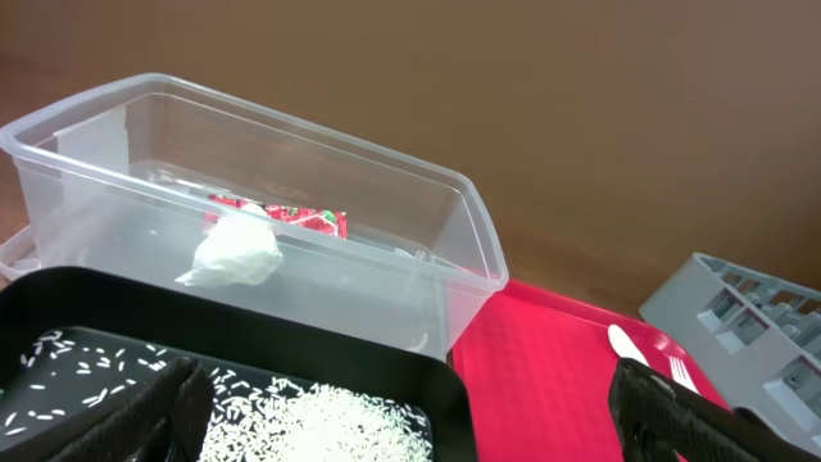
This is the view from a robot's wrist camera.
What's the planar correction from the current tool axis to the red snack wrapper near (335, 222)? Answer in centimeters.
left by 7.8 centimeters, then down by 10.5 centimeters

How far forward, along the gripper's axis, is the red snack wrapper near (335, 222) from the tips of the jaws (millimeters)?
approx. 314 millimeters

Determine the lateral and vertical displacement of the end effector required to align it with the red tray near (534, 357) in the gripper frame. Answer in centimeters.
right by 11.5 centimeters, then down by 20.4 centimeters

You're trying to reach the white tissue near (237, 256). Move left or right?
left

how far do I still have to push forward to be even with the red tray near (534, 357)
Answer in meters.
approx. 0.227 meters

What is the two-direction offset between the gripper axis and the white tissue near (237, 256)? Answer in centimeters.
left by 10.7 centimeters, then down by 5.4 centimeters

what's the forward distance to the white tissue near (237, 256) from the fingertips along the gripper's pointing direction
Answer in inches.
approx. 6.0 inches

